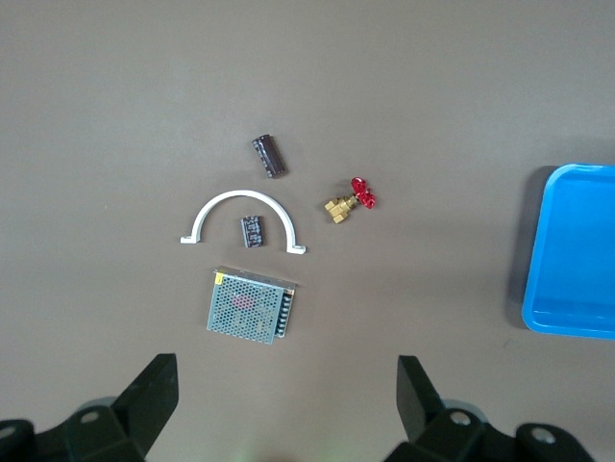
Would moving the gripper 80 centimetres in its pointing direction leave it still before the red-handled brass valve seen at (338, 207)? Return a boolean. false
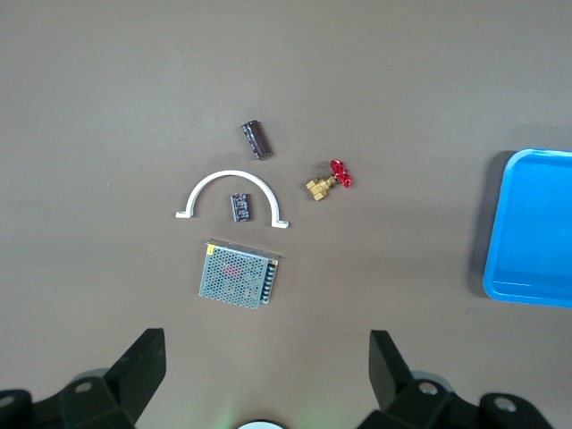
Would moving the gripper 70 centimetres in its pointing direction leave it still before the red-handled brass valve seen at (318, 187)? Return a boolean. false
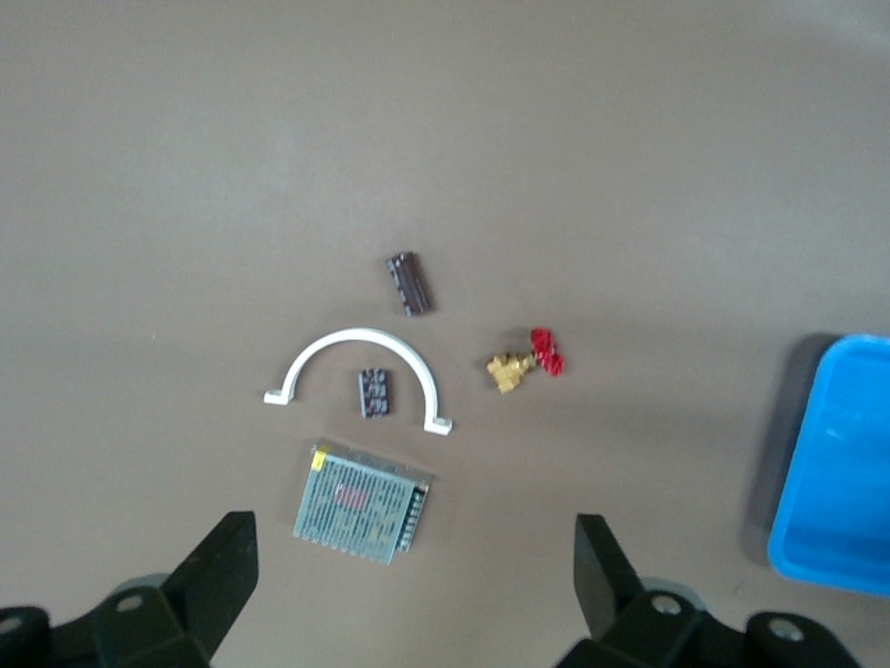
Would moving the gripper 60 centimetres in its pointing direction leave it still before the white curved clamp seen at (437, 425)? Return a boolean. false
